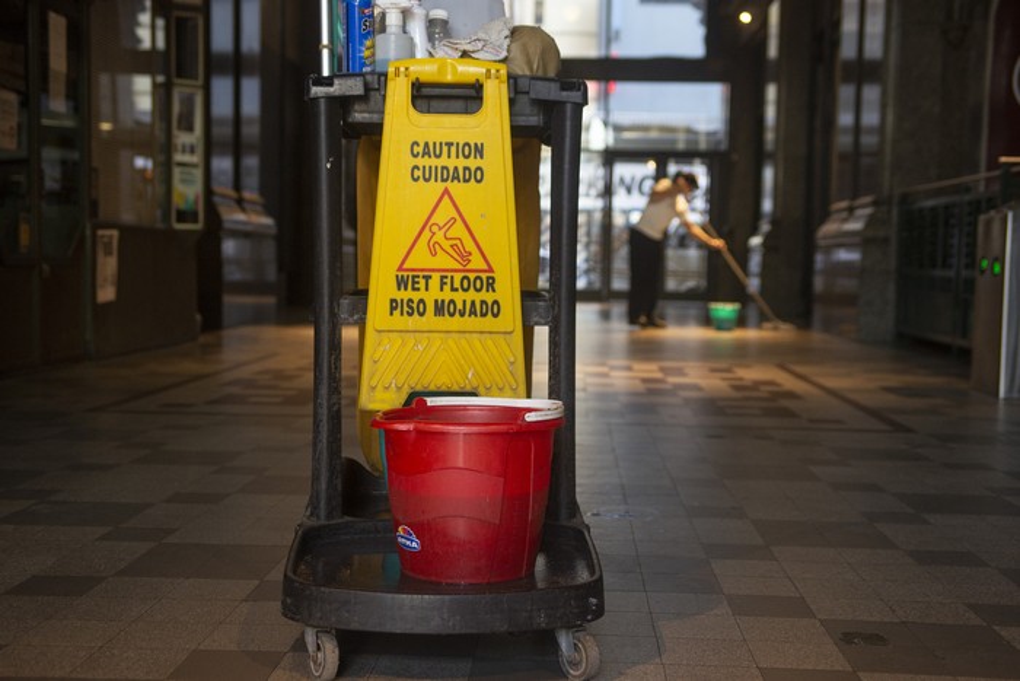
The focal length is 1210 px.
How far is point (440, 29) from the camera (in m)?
3.246
